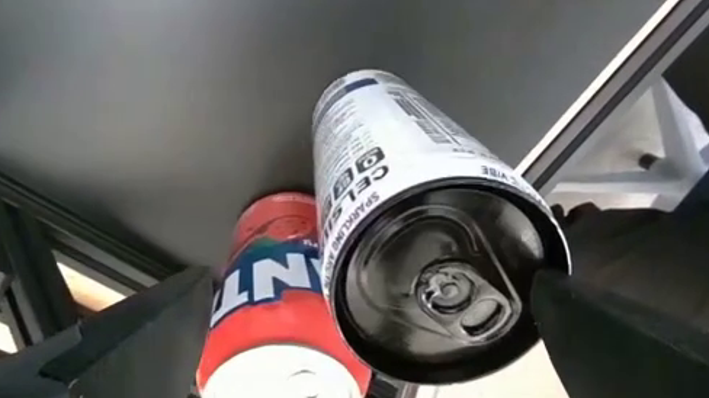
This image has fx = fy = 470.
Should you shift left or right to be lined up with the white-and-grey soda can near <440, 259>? right
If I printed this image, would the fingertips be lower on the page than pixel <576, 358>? no
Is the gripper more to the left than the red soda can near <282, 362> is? no
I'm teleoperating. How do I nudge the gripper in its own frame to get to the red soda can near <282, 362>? 0.025 metres left; 0.047 metres down; 0.032 metres forward
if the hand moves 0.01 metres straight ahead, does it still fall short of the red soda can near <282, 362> yes
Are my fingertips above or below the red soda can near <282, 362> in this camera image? above
